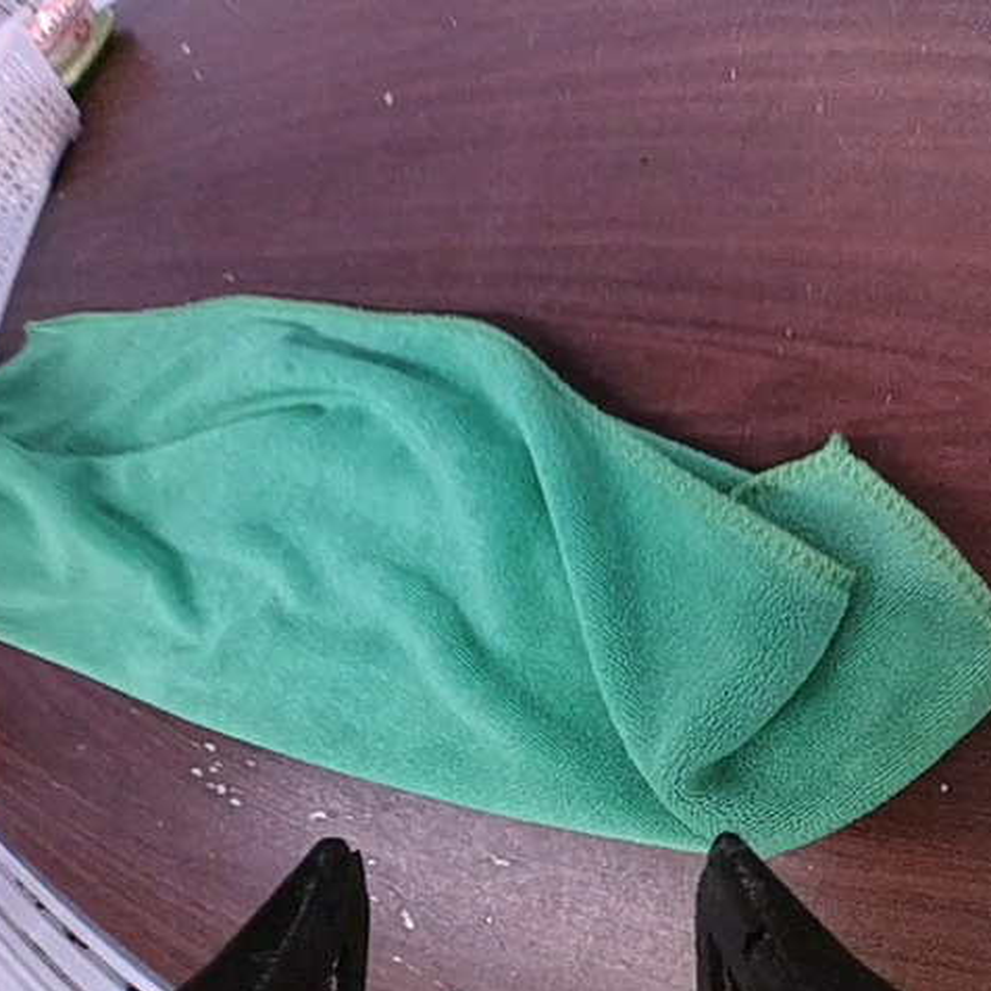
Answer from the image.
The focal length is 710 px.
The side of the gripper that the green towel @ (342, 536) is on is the left.
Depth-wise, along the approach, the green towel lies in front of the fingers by 0.14 metres.
